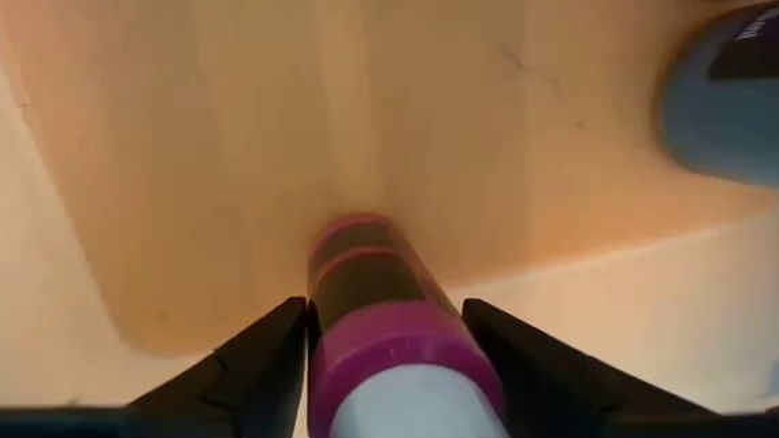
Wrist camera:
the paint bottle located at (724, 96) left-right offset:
right 8.6 centimeters
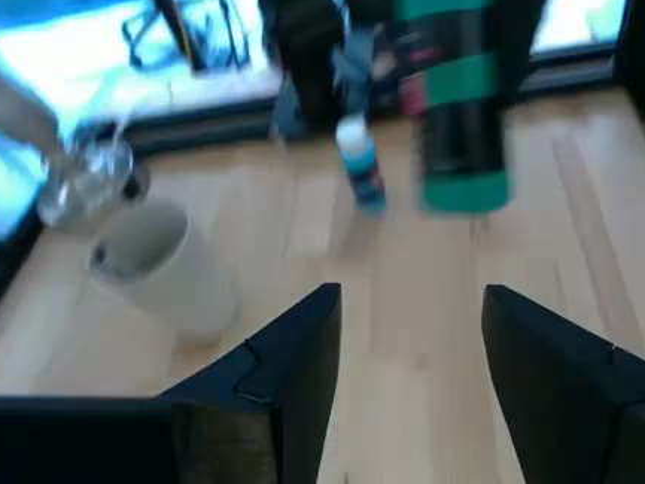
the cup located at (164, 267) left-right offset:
left 15.7 centimeters
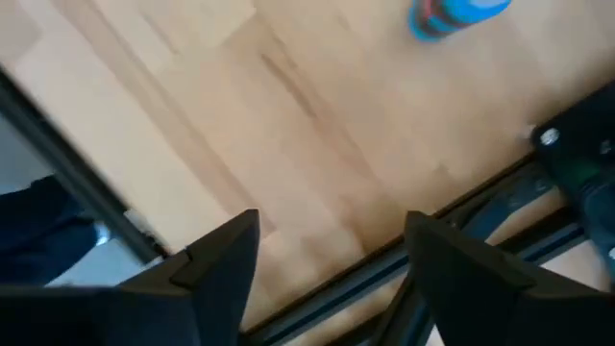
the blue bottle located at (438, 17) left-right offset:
right 6.4 centimeters
